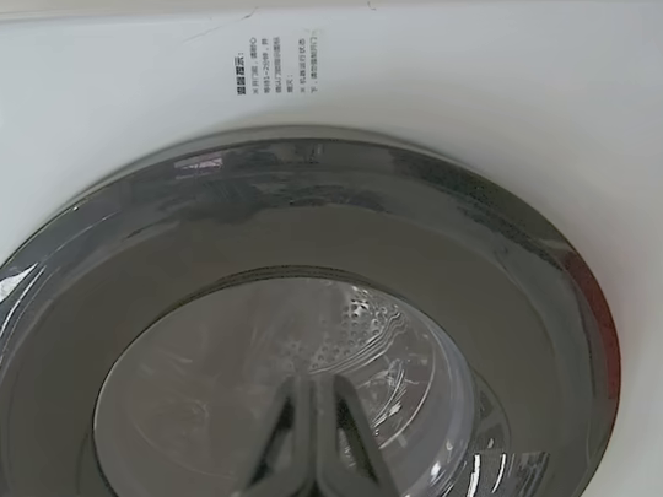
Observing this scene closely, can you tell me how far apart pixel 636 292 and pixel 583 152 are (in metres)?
0.107

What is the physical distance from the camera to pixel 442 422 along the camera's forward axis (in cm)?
44.5

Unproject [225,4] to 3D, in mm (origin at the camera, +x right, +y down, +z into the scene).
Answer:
(-54, -125, 315)

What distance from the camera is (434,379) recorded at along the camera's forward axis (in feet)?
1.415

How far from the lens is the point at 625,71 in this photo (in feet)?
1.084

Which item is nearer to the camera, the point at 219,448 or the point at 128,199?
the point at 128,199

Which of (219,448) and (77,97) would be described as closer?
(77,97)

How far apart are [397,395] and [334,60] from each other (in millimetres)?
260

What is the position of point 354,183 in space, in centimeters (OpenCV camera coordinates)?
(1.2, -3.3, 31.6)

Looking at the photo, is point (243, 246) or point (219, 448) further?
point (219, 448)

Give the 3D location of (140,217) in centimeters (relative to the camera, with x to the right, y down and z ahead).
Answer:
(-10.0, -1.5, 31.3)

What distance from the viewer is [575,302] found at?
348 mm

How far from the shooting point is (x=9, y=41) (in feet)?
0.987

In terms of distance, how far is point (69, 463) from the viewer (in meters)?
0.393

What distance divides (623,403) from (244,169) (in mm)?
320

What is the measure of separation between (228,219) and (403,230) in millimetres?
94

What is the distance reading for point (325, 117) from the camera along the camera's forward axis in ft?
1.073

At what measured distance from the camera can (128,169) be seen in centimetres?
32.8

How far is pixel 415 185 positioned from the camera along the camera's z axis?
31.9 cm

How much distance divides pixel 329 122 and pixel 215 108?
0.061 m

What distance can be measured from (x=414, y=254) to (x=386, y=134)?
0.223 feet
